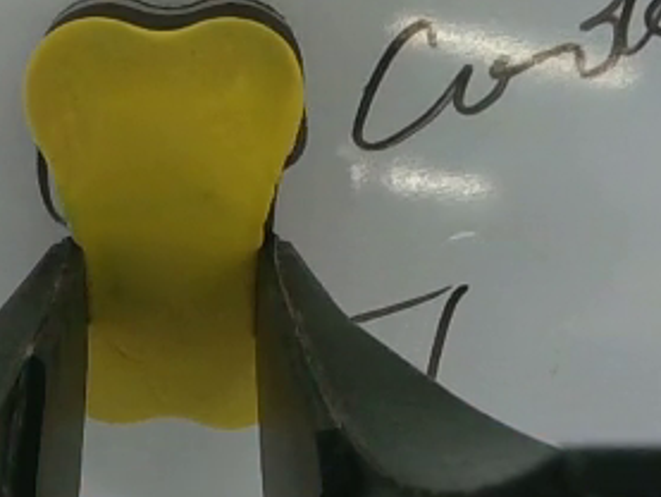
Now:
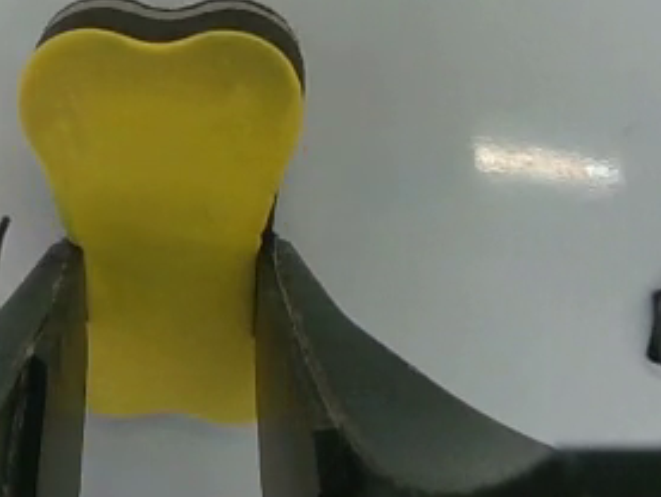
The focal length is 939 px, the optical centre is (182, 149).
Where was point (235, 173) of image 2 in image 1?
moved
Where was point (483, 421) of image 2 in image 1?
on the gripper
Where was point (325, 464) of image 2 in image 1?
on the gripper
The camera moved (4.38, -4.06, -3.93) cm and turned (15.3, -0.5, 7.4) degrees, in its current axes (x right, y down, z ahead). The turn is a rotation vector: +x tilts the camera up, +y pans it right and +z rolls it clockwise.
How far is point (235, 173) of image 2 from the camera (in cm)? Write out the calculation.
In image 1: it moved, so can't triangulate
Estimated depth ≈ 12.9 cm
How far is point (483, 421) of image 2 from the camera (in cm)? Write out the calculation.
In image 1: it moves with the camera, so can't triangulate
Estimated depth ≈ 8.2 cm
